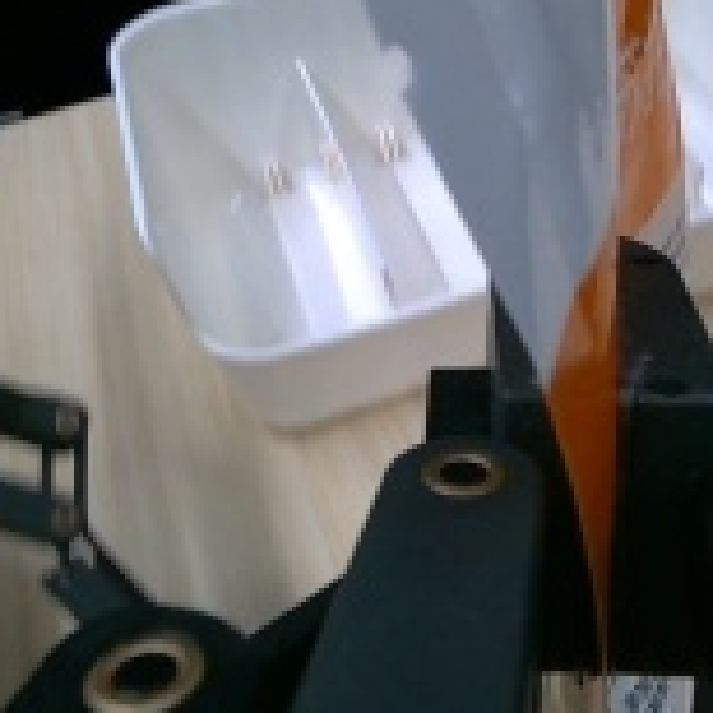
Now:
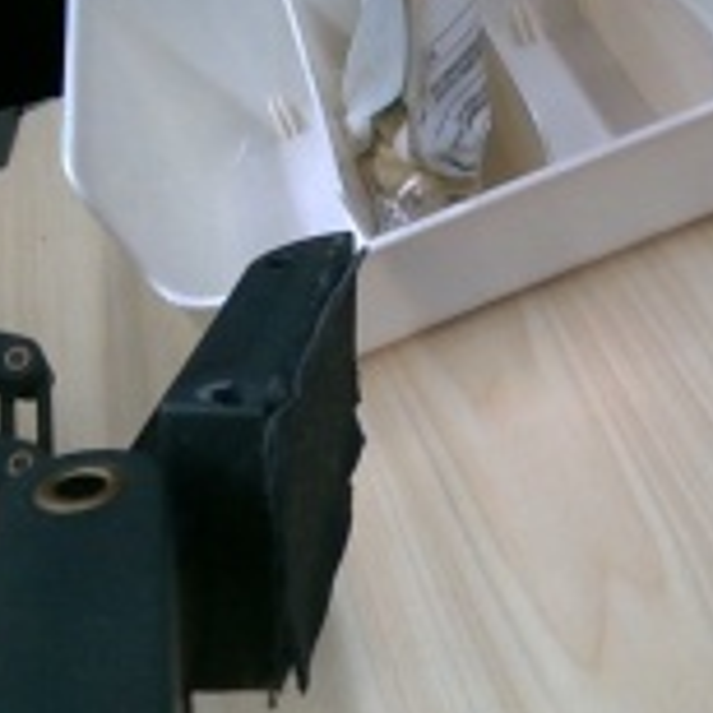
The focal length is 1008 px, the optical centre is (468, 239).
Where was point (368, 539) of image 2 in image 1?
hidden
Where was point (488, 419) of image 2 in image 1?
hidden
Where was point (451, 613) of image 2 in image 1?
hidden
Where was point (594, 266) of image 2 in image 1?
hidden
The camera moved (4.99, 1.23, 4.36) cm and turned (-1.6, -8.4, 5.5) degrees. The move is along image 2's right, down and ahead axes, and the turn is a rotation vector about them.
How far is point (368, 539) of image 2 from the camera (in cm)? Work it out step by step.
Match in image 1: hidden, so can't triangulate
Depth by eye ≈ 26.4 cm
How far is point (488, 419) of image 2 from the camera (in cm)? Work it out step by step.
Match in image 1: hidden, so can't triangulate
Depth by eye ≈ 28.1 cm
